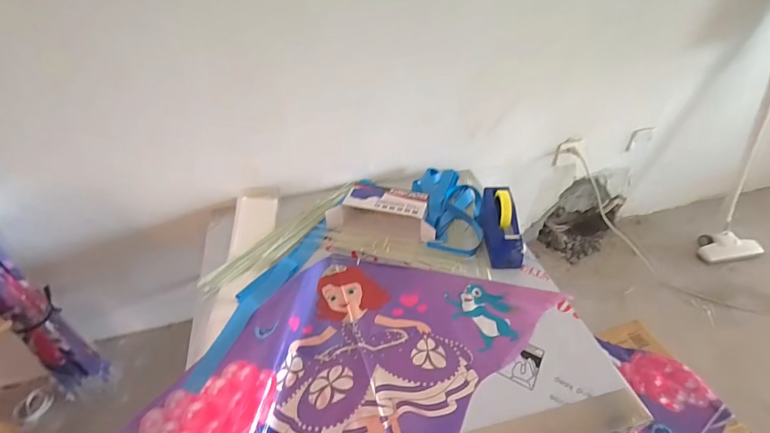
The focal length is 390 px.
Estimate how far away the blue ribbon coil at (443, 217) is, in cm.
107.9
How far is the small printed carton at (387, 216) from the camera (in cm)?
103.1
